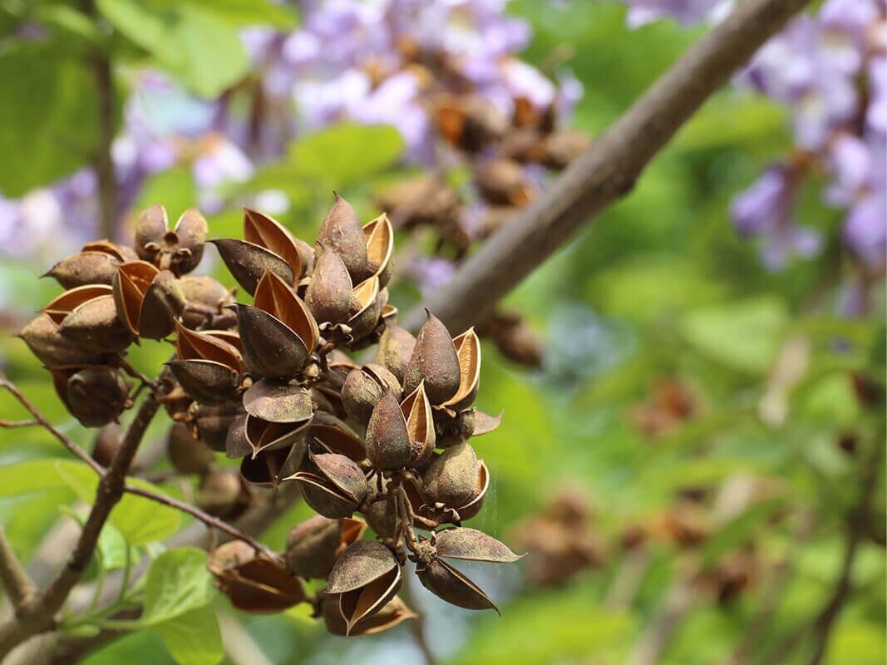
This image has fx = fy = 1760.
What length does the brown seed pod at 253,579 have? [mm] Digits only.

37

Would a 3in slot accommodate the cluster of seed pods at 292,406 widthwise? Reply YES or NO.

NO

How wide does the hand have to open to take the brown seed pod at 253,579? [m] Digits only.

0.022

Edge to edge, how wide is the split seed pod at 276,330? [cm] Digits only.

2.5

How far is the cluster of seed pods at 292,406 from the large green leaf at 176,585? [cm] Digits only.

13.3

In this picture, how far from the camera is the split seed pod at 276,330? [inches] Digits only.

21.8

